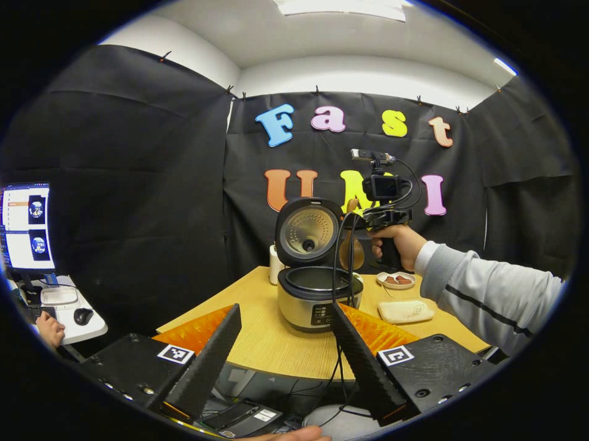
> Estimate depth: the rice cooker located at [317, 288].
It's roughly 46.3 centimetres from the lens.
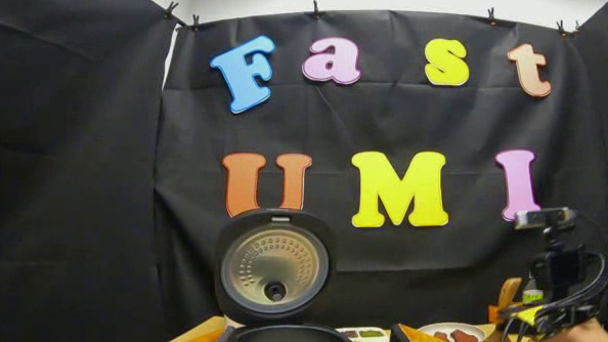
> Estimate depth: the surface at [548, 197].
It's roughly 100.1 centimetres from the lens.
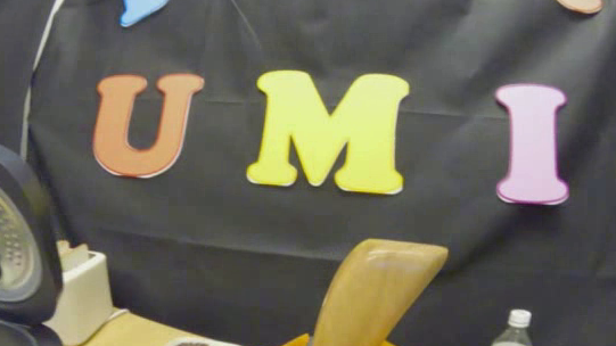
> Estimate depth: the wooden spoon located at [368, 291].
It's roughly 9.4 centimetres from the lens.
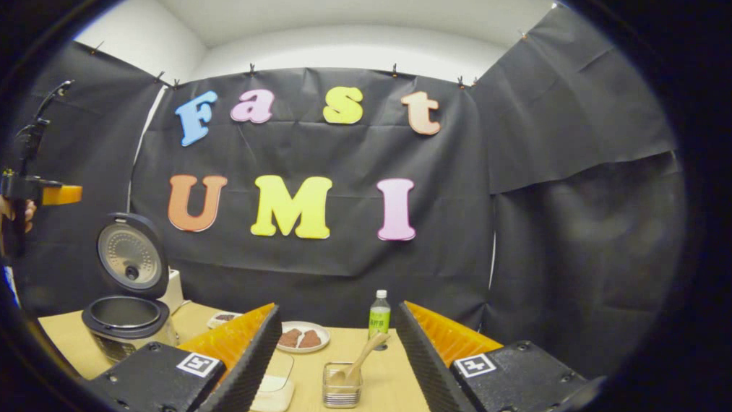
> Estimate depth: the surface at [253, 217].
It's roughly 95.7 centimetres from the lens.
